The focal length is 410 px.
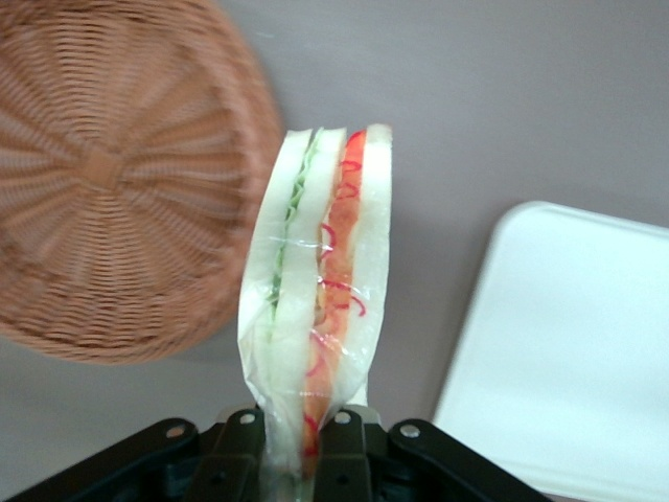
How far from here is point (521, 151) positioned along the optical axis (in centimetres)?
31.5

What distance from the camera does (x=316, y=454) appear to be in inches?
4.35

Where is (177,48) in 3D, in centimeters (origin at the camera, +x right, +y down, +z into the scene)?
(-11.4, -14.8, 28.6)

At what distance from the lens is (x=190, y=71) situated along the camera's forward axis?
0.291m

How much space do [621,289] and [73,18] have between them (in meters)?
0.472

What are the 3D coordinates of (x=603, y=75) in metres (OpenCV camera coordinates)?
(0.197, -0.134, 0.299)

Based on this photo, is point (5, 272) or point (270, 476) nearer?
point (270, 476)

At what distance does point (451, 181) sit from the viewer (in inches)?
12.69

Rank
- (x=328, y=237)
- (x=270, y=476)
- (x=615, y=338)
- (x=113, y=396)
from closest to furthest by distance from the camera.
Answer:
(x=270, y=476)
(x=328, y=237)
(x=615, y=338)
(x=113, y=396)

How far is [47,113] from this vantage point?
30.3 cm

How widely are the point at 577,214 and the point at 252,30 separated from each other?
0.289 metres

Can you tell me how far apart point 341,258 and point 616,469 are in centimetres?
42.1

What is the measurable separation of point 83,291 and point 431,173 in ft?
0.996

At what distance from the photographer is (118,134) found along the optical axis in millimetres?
304

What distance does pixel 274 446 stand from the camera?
0.112 m

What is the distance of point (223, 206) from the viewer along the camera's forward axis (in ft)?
1.037

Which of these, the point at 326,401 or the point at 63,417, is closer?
the point at 326,401

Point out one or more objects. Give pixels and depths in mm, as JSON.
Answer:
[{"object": "cream tray", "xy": [569, 345], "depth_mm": 356}, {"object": "sandwich", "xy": [319, 303], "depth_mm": 128}, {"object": "woven basket", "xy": [115, 178], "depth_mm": 314}]
